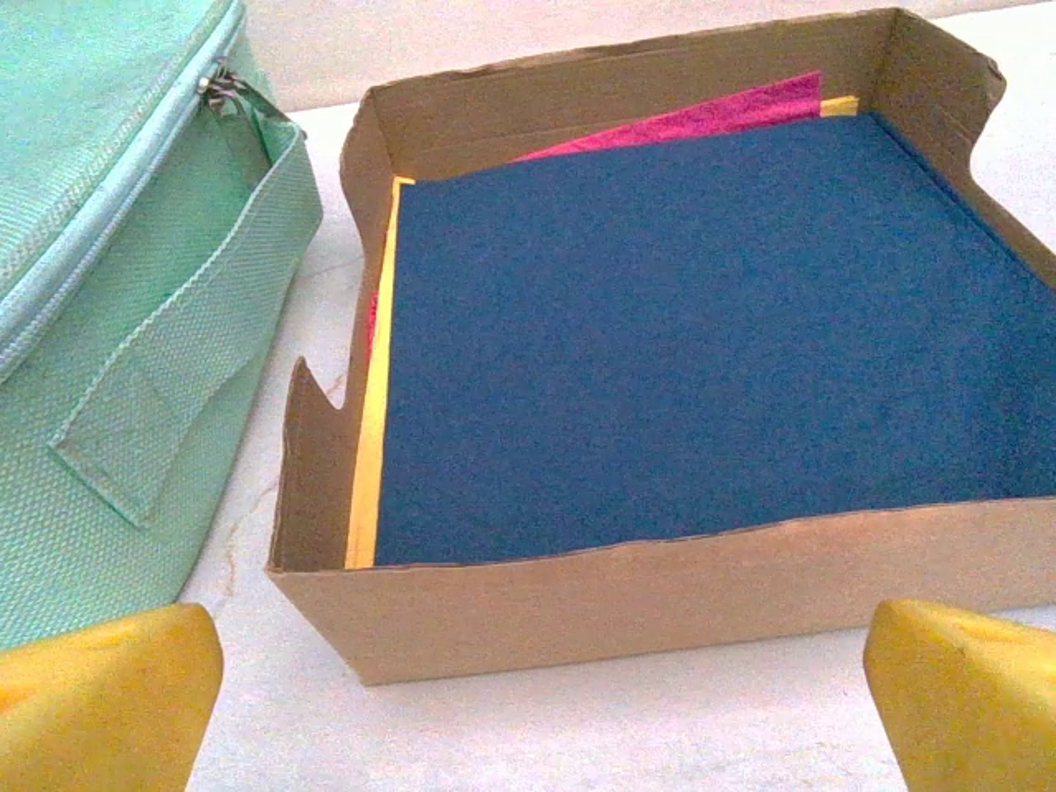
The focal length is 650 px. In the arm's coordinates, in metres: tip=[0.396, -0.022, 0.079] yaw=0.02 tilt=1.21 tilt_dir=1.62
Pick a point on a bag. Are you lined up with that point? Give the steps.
Bag: pixel (159, 198)
Going straight down, the gripper lands at: (567, 759)
Error right in the image ≈ -0.100 m
Error up in the image ≈ 0.118 m
Image right, in the arm's axes = (cos(yaw), sin(yaw)) = (cos(0.02), sin(0.02)) = (1.000, 0.020)
Image up, in the arm's axes = (-sin(yaw), cos(yaw)) = (-0.020, 1.000)
Move = error right * image right + error up * image up = -0.100 * (1.000, 0.020) + 0.118 * (-0.020, 1.000) = (-0.102, 0.116) m
New position = tip + move = (0.396, -0.022) + (-0.102, 0.116) = (0.294, 0.094) m
Length of the move = sqrt((-0.102)^2 + 0.116^2) = 0.154 m
Lined up (within 0.02 m)? 0.154 >= 0.02, so no
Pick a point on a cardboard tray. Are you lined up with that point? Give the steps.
Cardboard tray: pixel (797, 576)
Going straight down, the gripper lands at: (567, 759)
Error right in the image ≈ 0.047 m
Error up in the image ≈ 0.020 m
Image right, in the arm's axes = (cos(yaw), sin(yaw)) = (cos(0.02), sin(0.02)) = (1.000, 0.020)
Image up, in the arm's axes = (-sin(yaw), cos(yaw)) = (-0.020, 1.000)
Move = error right * image right + error up * image up = 0.047 * (1.000, 0.020) + 0.020 * (-0.020, 1.000) = (0.047, 0.021) m
New position = tip + move = (0.396, -0.022) + (0.047, 0.021) = (0.443, -0.001) m
Length of the move = sqrt(0.047^2 + 0.021^2) = 0.051 m
Lined up (within 0.02 m)? 0.051 >= 0.02, so no
